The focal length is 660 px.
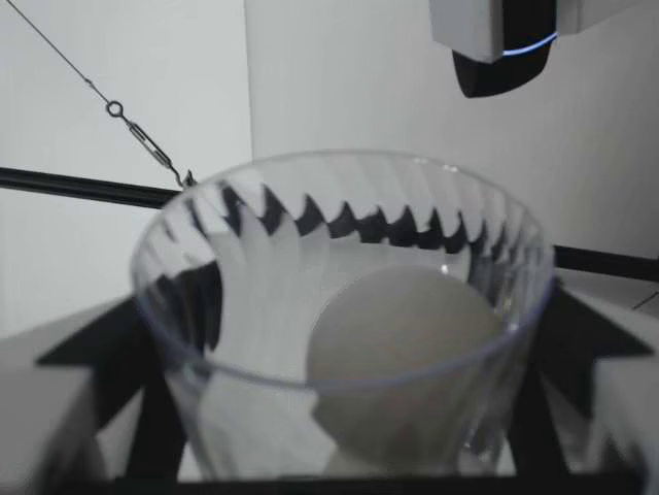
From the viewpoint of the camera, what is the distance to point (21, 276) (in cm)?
82.4

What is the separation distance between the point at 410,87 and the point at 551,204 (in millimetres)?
219

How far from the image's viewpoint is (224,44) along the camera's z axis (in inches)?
28.34

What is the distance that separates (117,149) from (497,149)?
1.453ft

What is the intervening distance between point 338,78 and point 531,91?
8.73 inches

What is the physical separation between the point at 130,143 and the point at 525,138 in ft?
1.505

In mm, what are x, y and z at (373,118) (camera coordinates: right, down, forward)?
(27, -144, 754)

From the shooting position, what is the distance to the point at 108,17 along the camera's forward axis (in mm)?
720

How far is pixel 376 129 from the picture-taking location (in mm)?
758

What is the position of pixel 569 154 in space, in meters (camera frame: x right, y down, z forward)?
(0.257, -0.105, 0.769)

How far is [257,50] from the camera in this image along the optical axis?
72.7cm

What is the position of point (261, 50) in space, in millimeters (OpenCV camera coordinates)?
(-98, -215, 728)

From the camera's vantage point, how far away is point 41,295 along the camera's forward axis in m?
0.829

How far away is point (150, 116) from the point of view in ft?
2.451

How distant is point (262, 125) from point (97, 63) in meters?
0.196

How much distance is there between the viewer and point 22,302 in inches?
32.82

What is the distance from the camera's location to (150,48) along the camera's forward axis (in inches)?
28.61

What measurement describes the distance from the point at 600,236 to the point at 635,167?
0.295 feet
